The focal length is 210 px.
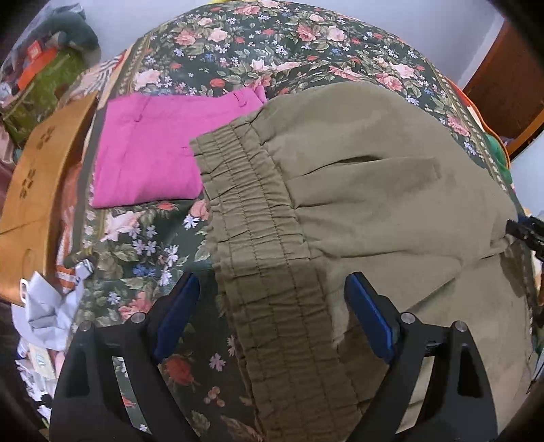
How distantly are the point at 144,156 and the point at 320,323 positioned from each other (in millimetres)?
243

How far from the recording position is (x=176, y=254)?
0.420ft

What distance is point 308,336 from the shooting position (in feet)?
0.297

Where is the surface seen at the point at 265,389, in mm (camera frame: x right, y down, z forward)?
(-4, 86, 81)

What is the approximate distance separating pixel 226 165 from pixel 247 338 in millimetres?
103

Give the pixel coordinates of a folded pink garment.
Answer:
(146, 150)

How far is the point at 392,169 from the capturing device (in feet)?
0.424

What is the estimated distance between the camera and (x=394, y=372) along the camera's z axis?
0.044 m

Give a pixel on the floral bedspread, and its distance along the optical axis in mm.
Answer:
(272,44), 311 mm

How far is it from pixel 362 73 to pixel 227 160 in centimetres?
31.0

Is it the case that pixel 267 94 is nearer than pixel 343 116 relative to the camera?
No

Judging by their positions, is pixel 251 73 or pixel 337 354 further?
pixel 251 73

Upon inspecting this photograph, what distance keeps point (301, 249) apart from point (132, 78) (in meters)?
0.402

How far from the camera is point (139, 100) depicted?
0.216 m

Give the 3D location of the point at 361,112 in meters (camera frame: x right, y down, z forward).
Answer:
(0.074, -0.090, 0.147)

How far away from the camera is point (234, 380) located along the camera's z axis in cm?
9.8

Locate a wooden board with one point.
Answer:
[37,190]

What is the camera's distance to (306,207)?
119 millimetres

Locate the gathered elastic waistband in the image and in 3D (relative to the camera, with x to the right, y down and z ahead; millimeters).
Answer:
[252, 204], at (-12, -9, 118)

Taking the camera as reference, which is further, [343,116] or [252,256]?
[343,116]

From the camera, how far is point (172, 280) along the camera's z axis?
11.9 centimetres
